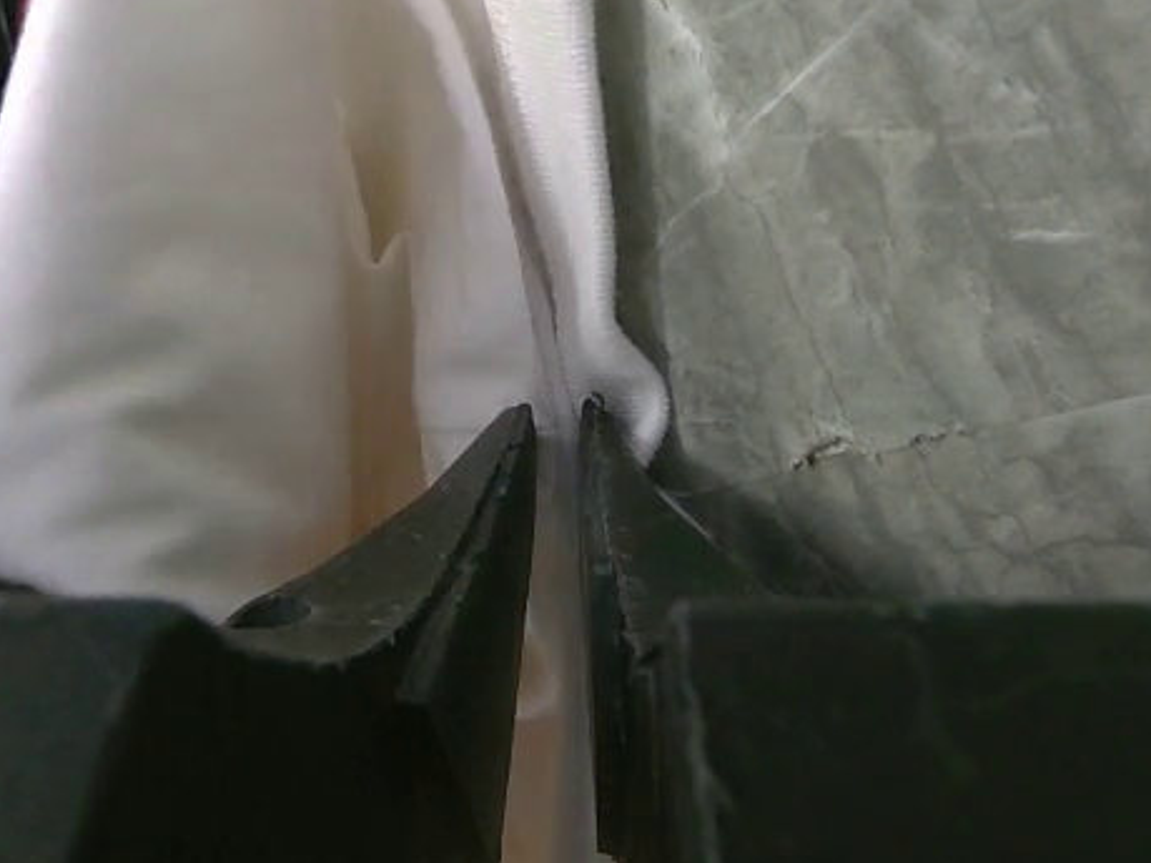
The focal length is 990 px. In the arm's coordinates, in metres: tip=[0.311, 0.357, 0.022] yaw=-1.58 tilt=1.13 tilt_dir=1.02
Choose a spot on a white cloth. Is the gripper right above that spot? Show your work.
White cloth: pixel (289, 237)
Going straight down, the gripper lands at: (556, 430)
Offset right in the image ≈ -0.023 m
Offset up in the image ≈ 0.028 m
Image right, in the arm's axes = (cos(yaw), sin(yaw)) = (cos(-1.58), sin(-1.58)) = (-0.009, -1.000)
Image up, in the arm's axes = (-sin(yaw), cos(yaw)) = (1.000, -0.009)
Move = offset right × image right + offset up × image up = -0.023 × (-0.009, -1.000) + 0.028 × (1.000, -0.009) = (0.028, 0.023) m
Goal = tip + move = (0.311, 0.357) + (0.028, 0.023) = (0.339, 0.380) m
Distance to move = √(0.028² + 0.023²) = 0.036 m
Lined up (within 0.02 m)? 0.036 ≥ 0.02, so no
